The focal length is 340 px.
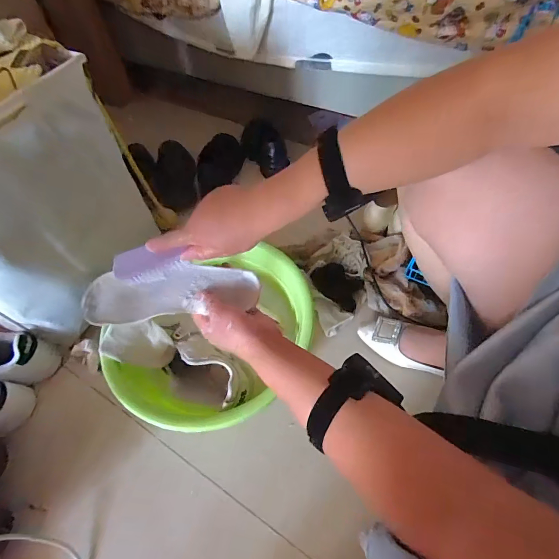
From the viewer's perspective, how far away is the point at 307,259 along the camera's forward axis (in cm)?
79.2

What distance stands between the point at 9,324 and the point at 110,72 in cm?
105.5

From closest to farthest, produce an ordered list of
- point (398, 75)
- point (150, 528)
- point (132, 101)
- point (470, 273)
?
1. point (470, 273)
2. point (150, 528)
3. point (398, 75)
4. point (132, 101)

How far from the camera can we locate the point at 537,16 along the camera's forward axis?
1.879ft

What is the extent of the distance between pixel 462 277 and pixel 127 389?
0.487m

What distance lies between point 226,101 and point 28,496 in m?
1.299

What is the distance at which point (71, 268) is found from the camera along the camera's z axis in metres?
0.599

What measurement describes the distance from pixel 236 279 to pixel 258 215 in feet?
0.366

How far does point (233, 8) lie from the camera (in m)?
0.811

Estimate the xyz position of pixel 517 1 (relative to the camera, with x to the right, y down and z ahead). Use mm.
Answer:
(395, -463, 565)

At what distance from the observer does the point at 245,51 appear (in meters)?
0.884

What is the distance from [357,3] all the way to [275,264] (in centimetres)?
54.1

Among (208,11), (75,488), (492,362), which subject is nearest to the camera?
(492,362)

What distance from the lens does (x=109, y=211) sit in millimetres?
662

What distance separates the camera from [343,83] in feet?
2.803

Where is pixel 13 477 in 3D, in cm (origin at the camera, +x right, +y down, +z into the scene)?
(-46.5, 34.6, 59.6)

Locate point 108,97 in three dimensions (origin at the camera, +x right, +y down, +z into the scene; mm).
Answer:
(-668, -711, 1324)

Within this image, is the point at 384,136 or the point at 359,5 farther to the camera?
the point at 359,5

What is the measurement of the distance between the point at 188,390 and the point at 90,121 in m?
0.482

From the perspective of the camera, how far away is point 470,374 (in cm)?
34.0

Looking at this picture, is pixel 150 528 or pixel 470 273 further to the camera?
pixel 150 528

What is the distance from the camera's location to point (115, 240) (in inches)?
26.94
